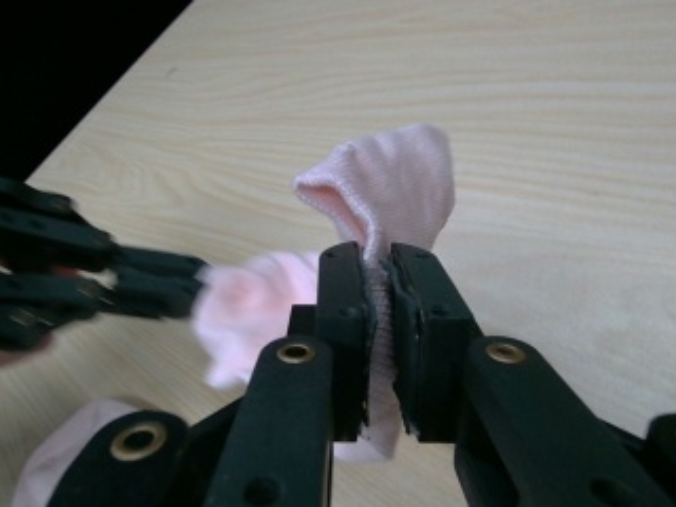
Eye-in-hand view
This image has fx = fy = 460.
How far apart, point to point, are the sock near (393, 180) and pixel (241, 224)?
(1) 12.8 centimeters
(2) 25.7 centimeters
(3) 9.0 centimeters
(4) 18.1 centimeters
(4)
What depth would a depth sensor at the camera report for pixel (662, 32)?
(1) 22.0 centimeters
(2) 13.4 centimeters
(1)
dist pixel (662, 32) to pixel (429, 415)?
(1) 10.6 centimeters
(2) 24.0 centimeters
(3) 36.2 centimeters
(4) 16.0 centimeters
(2)
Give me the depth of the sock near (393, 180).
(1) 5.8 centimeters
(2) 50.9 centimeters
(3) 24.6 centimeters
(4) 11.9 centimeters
(4)
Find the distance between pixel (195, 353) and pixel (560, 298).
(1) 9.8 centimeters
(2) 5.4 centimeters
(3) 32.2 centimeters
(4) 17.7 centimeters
(4)
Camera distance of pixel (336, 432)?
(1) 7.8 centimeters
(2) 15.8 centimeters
(1)
